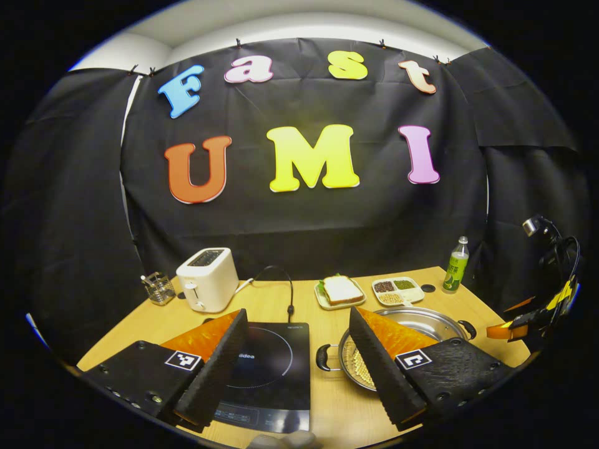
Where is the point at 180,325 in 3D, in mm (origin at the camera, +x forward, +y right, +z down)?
(422, -341, 324)

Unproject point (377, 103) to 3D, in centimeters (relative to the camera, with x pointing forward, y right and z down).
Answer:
(64.1, 32.3, -57.7)

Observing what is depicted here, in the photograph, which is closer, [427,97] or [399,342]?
[399,342]

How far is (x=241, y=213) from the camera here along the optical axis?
726mm

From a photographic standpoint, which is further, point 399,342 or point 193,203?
point 193,203

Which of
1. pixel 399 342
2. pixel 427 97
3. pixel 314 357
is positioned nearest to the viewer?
pixel 399 342

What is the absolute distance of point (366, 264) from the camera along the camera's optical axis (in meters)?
0.760

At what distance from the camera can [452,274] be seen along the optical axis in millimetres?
438

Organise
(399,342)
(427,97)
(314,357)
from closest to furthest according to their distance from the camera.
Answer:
(399,342), (314,357), (427,97)

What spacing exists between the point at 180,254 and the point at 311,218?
59.1 cm

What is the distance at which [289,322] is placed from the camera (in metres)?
0.448

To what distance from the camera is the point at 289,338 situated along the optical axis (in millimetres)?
355

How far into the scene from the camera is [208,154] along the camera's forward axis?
68.2 centimetres

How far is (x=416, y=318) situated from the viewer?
1.102ft

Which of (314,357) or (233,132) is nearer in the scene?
(314,357)

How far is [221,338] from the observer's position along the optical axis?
9.3 cm

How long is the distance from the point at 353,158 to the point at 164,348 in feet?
2.514

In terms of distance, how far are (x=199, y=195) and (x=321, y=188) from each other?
0.470 meters

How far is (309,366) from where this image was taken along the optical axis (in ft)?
0.899

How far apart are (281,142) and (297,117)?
0.438 feet

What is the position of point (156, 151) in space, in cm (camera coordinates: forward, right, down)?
(66.6, -63.7, -37.4)

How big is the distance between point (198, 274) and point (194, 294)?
76 mm

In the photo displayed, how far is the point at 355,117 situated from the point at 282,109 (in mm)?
287
